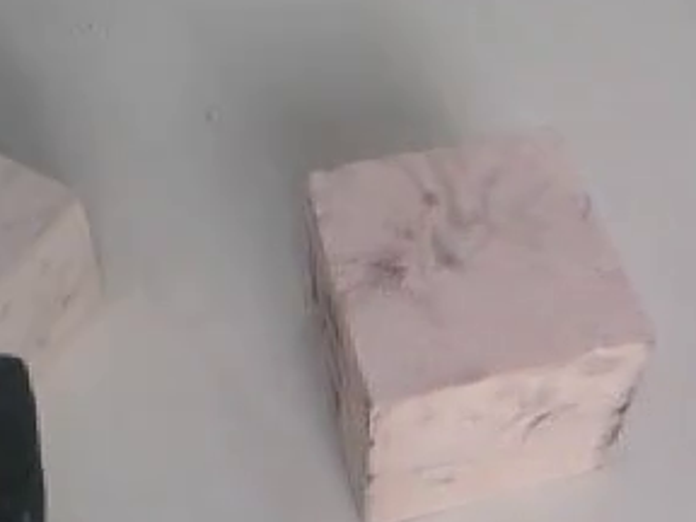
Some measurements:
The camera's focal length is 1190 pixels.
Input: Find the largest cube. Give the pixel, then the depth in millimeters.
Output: [470, 283], 321 mm
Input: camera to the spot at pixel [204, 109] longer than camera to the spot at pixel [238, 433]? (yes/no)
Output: yes
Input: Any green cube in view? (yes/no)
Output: no
